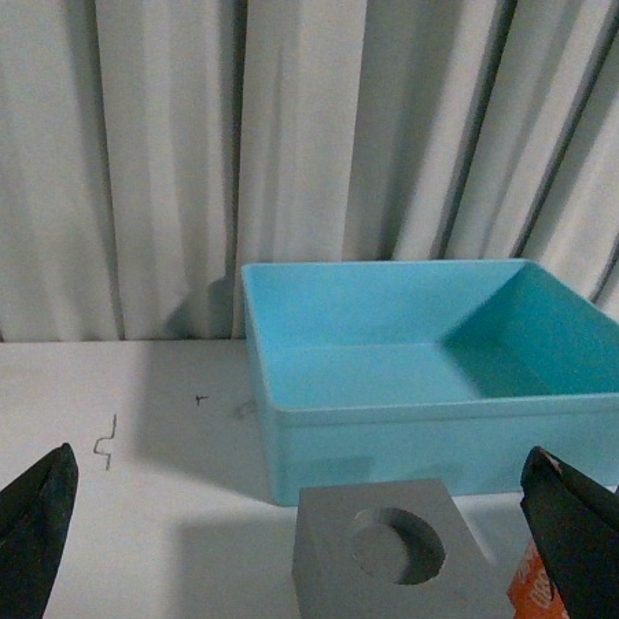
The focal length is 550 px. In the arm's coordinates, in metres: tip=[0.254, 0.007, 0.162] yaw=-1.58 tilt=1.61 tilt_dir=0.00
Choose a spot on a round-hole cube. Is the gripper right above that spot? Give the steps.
Round-hole cube: pixel (389, 577)
Where the gripper would land: below the picture
Error right in the picture ≈ 0.078 m
Error up in the picture ≈ 0.118 m
Picture right, in the arm's axes = (cos(yaw), sin(yaw)) = (cos(-1.58), sin(-1.58)) = (-0.009, -1.000)
Picture up, in the arm's axes = (-sin(yaw), cos(yaw)) = (1.000, -0.009)
Move = error right * picture right + error up * picture up = 0.078 * (-0.009, -1.000) + 0.118 * (1.000, -0.009) = (0.117, -0.079) m
Goal = tip + move = (0.254, 0.007) + (0.117, -0.079) = (0.371, -0.072) m
Distance to move = sqrt(0.117^2 + (-0.079)^2) = 0.141 m
Lined up (within 0.02 m)? 0.141 >= 0.02, so no
